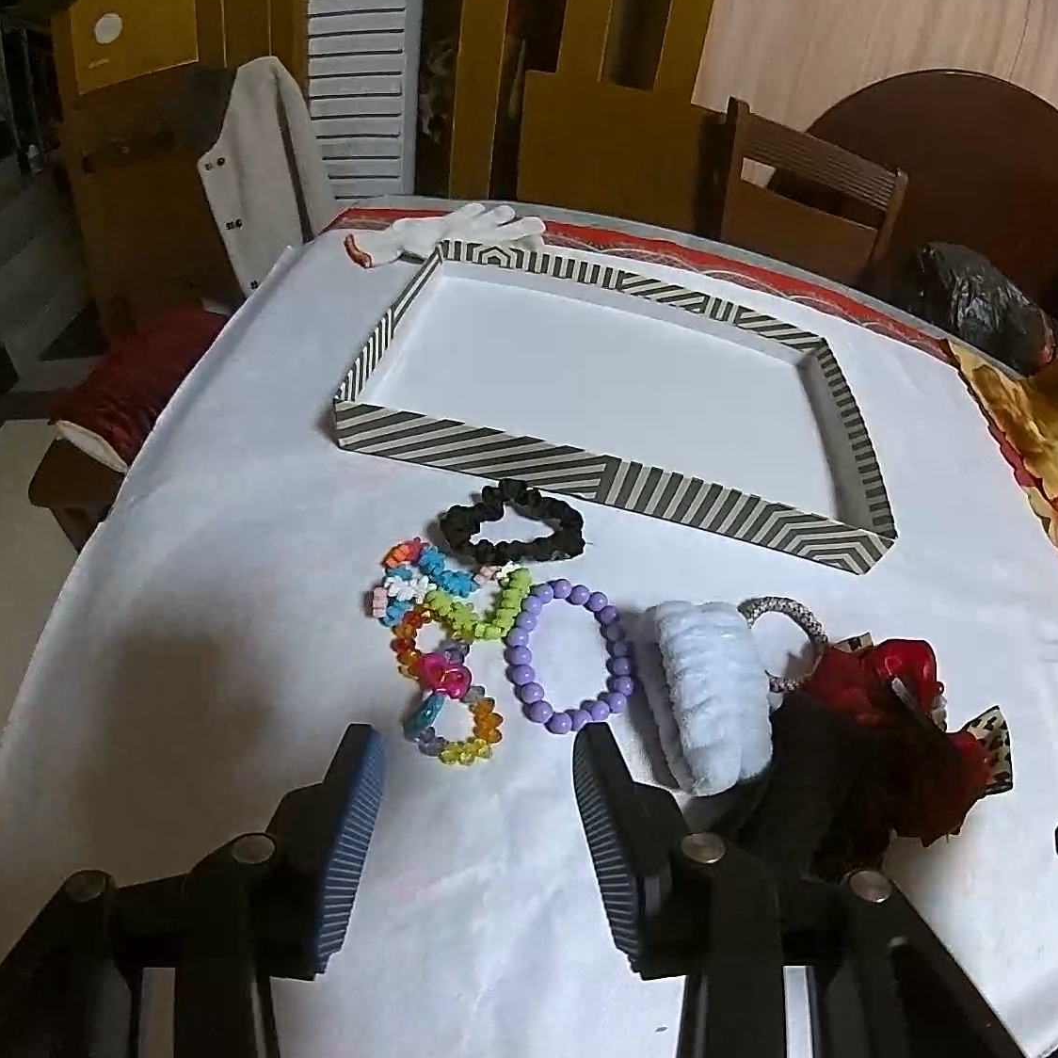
**Question:** What's the spatial distance between the white glove seen at (409,236) and the striped tray seen at (854,542)? Roughly is fine.
**Answer:** 45 cm.

**Question:** How long is it, the black scrunchie? Roughly is fine.
**Answer:** 7 cm.

**Question:** How much distance separates the camera from the striped tray seen at (854,542)? Roughly is fine.
**Answer:** 28 cm.

